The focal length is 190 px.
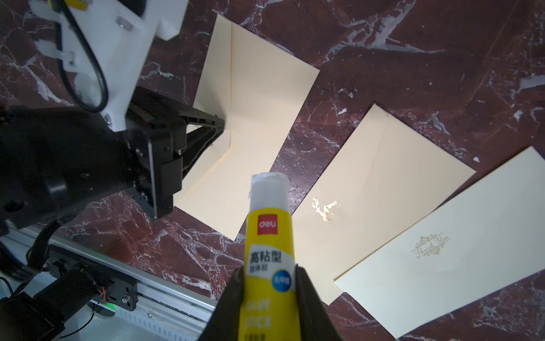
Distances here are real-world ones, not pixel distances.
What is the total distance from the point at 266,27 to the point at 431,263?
286 millimetres

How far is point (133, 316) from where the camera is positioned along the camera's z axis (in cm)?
37.3

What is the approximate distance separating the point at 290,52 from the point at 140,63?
5.02 inches

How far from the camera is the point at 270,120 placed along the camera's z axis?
0.670ft

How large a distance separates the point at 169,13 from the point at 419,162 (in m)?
0.229

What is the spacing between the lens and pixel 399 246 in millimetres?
212

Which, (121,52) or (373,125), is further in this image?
(373,125)

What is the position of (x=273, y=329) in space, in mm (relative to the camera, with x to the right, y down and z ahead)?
(2, 51, 65)

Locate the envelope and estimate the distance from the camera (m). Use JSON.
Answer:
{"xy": [259, 103], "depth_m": 0.201}

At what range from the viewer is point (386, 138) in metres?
0.182

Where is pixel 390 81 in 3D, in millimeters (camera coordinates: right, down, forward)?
(109, -71, 170)

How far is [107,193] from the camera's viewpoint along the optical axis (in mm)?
122

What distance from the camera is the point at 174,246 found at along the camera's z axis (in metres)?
0.297

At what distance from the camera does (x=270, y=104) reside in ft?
0.653

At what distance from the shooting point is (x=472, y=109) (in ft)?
0.535

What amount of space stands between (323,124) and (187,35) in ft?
0.538

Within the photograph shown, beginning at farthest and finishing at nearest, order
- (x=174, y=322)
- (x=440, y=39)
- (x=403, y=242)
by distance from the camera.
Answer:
(x=174, y=322), (x=403, y=242), (x=440, y=39)

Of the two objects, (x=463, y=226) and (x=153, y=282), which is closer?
(x=463, y=226)

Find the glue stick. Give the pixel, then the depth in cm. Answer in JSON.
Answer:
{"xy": [270, 224], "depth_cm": 9.3}
